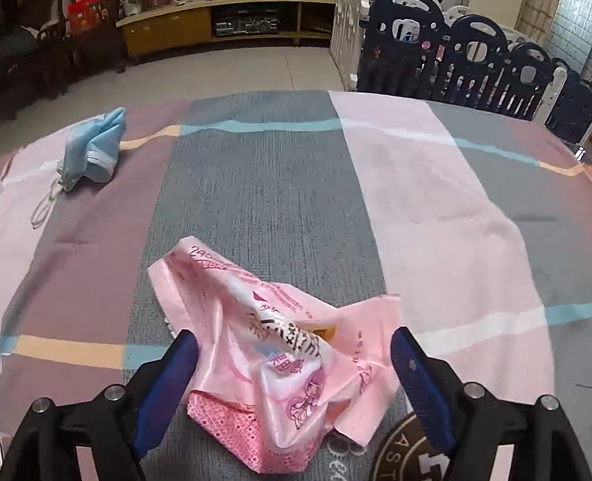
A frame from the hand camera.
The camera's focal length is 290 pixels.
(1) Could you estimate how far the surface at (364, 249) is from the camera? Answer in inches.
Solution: 7.2
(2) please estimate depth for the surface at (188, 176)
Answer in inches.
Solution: 8.5
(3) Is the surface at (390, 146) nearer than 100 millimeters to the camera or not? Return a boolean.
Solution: false
